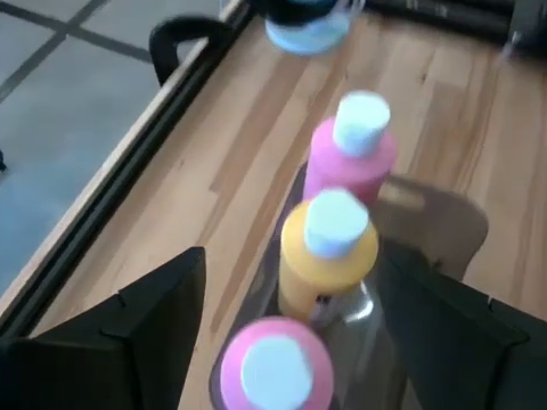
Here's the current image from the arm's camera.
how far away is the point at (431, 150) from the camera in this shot It's 391 mm away.
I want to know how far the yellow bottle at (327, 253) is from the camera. Approximately 178 mm.
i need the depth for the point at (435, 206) About 287 mm.
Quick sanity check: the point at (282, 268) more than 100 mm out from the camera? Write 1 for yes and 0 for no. 1
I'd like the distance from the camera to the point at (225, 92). Estimated at 426 mm.
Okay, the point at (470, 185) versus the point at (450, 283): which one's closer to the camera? Looks like the point at (450, 283).
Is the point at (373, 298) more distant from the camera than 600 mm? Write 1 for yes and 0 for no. 0
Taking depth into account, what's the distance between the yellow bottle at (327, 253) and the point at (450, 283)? My estimate is 98 mm.
